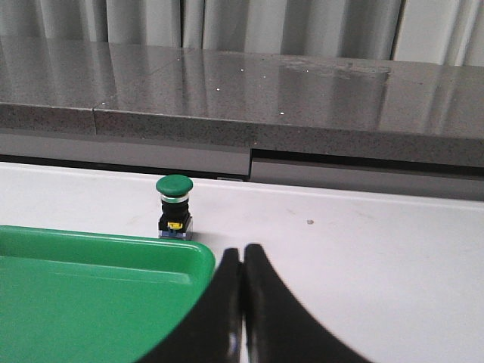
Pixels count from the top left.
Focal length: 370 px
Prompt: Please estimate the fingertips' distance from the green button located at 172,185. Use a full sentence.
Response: From the end effector fingertips to the green button located at 172,185 it is 0.28 metres.

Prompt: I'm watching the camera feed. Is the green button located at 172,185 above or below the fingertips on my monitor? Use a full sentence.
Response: In the camera image, the green button located at 172,185 is above the fingertips.

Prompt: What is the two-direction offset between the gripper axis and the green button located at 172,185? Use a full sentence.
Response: The in-plane displacement from the gripper axis to the green button located at 172,185 amounts to 0.07 metres to the left and 0.08 metres down.

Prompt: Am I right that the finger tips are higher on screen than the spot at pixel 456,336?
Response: Yes.

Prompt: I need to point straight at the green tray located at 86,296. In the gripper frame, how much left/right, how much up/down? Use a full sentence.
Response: The sideways and vertical offset from the gripper's axis to the green tray located at 86,296 is 0.14 metres to the left and 0.15 metres down.

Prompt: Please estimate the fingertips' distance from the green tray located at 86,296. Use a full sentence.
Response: From the end effector fingertips to the green tray located at 86,296 it is 0.28 metres.

